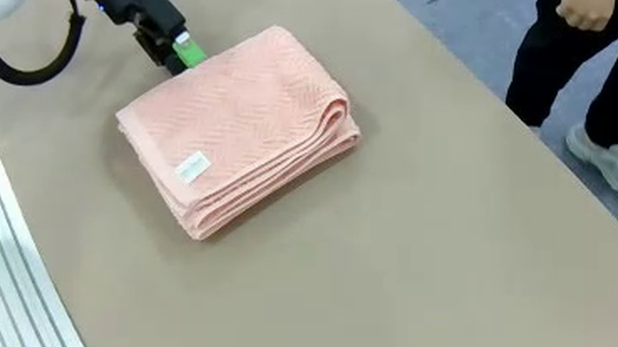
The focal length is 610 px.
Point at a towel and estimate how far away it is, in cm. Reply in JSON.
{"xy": [248, 119], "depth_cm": 69.5}
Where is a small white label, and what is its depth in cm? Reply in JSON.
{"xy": [196, 165], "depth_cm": 66.8}
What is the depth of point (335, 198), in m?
0.713
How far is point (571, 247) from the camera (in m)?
0.694
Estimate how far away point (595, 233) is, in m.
0.701
